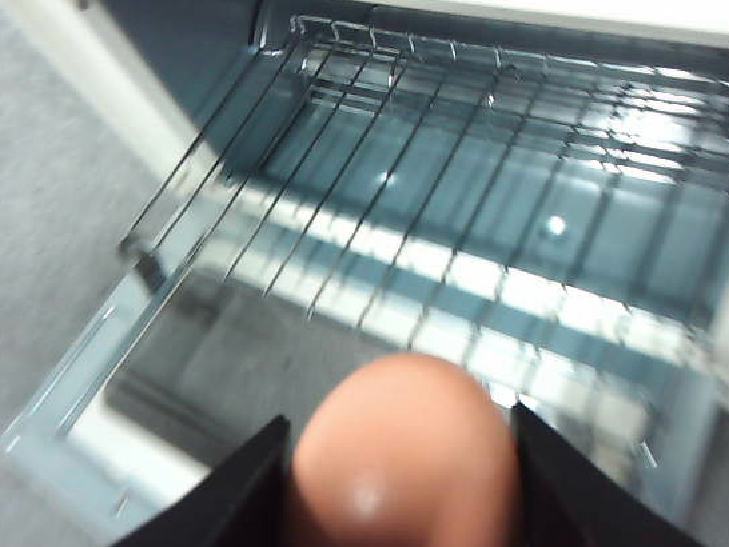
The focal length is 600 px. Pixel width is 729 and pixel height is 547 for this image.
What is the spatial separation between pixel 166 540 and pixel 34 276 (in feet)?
1.295

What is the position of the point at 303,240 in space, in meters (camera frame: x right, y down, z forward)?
(-0.032, -0.017, 0.321)

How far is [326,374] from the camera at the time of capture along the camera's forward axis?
12.45 inches

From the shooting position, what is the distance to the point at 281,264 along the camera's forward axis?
0.352m

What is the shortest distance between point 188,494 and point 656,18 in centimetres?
11.4

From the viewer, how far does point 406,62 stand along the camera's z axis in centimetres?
37.3

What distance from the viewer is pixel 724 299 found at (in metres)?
0.179

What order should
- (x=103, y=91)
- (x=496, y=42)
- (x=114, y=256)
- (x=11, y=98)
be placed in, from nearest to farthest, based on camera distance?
(x=103, y=91)
(x=496, y=42)
(x=114, y=256)
(x=11, y=98)

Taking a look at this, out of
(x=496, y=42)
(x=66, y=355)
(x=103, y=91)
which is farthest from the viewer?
(x=66, y=355)

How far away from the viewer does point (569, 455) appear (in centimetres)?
9.6

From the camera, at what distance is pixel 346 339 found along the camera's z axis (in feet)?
1.059

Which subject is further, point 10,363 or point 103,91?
point 10,363

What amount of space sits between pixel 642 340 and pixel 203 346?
0.766 feet

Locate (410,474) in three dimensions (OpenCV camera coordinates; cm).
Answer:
(0.7, 3.1, 9.3)

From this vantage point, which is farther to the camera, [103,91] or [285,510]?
[103,91]

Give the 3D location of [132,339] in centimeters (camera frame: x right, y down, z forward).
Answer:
(-13.7, 3.9, 36.6)

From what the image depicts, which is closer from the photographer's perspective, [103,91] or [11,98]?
[103,91]

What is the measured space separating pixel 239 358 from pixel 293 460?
23.8 centimetres

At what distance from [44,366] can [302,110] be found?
0.222 m

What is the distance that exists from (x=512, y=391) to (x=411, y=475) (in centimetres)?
20.0

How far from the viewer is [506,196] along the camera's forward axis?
32.6 cm

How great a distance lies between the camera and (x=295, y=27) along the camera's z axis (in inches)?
14.55

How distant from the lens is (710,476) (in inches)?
9.43
